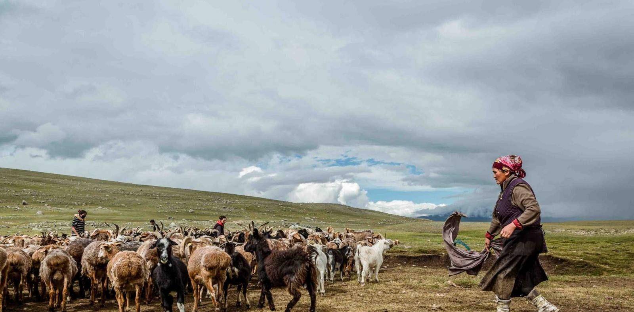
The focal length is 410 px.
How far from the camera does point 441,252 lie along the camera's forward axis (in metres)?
23.5

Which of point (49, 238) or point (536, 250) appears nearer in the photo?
point (536, 250)

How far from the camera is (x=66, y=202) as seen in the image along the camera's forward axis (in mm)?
78125

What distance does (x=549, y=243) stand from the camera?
29.5m

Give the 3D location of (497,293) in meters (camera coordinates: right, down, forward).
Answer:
(3.01, 2.29, 6.86)

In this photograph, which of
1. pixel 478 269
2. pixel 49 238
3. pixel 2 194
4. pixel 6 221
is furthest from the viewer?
pixel 2 194

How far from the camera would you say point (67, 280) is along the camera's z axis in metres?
10.5

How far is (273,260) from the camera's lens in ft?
33.6

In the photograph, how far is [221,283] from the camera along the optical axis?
1025 cm

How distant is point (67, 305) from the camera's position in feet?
36.3

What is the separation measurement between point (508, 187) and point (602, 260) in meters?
16.4

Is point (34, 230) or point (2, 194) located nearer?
point (34, 230)

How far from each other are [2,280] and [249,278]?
611cm

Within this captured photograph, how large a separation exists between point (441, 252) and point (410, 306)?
14331 millimetres

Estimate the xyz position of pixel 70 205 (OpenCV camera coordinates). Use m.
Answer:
(-45.58, 9.13, 76.06)

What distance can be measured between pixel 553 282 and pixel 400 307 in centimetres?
760

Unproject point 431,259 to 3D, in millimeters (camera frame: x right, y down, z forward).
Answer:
(6041, 5476, 21719)

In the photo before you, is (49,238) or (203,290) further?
(49,238)

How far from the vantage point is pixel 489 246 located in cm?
769

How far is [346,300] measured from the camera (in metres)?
11.3

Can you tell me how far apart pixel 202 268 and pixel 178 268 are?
61cm

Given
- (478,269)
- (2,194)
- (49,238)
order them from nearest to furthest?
(478,269) < (49,238) < (2,194)

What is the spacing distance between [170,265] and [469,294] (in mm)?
8141
